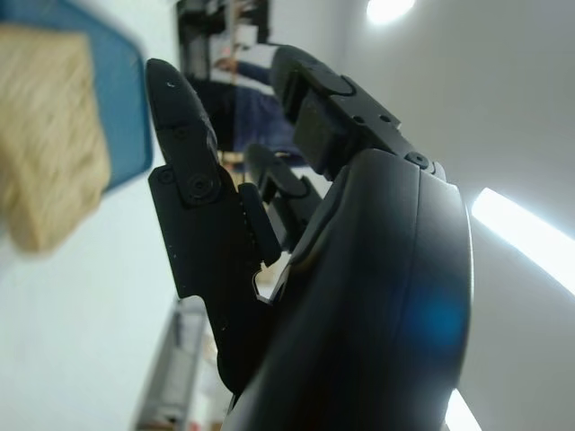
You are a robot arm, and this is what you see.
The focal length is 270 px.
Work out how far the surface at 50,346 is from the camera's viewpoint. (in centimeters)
Around 21.7 centimeters.

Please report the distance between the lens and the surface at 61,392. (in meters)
Around 0.233 meters.

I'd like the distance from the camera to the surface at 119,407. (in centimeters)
Around 35.6 centimeters.

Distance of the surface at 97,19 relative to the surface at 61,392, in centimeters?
Around 35.1 centimeters.

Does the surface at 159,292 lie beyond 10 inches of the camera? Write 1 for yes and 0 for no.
1

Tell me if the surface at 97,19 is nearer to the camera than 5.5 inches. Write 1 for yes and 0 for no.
0

